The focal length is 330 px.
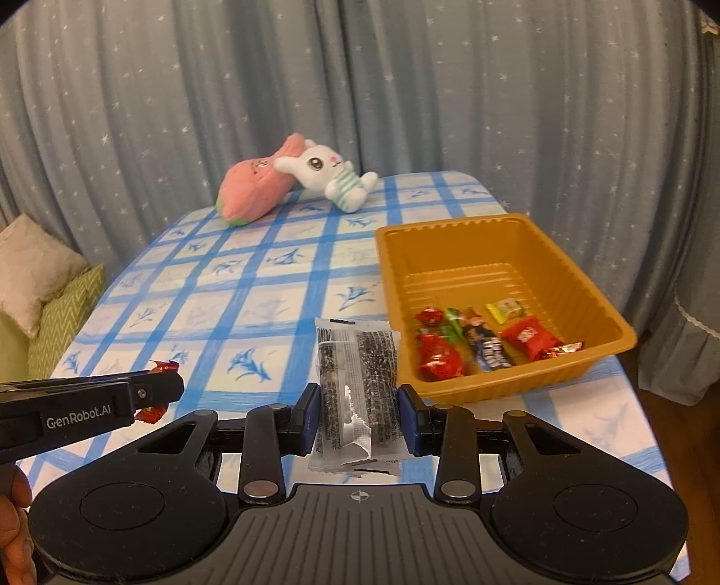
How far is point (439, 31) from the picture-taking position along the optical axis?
60.0cm

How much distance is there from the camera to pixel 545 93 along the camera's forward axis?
0.67 m

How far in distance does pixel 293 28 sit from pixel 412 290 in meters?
0.67

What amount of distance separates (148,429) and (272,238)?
408mm

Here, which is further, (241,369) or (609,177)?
(609,177)

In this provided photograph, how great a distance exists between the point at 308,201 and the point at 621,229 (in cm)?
98.0

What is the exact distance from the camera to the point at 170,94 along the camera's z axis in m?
0.67

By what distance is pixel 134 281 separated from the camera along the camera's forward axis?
572mm

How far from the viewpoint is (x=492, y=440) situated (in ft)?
0.27

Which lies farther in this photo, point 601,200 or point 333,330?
point 601,200

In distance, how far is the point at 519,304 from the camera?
1.151ft

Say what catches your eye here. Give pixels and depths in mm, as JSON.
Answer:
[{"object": "table", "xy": [279, 288], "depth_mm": 469}, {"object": "pink plush toy", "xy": [257, 189], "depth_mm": 618}, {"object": "white bunny toy", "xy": [333, 176], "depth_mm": 593}, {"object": "orange tray", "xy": [531, 243], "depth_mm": 384}]

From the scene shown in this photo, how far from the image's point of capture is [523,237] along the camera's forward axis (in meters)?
0.40

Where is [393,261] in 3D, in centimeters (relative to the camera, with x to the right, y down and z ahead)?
(4.2, -6.1, 40.5)

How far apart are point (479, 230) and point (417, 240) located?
3.39 inches

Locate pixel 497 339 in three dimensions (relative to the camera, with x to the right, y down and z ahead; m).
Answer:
(0.132, 0.026, 0.303)

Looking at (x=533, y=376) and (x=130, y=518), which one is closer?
(x=130, y=518)

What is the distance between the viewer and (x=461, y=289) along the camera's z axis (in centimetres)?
40.8
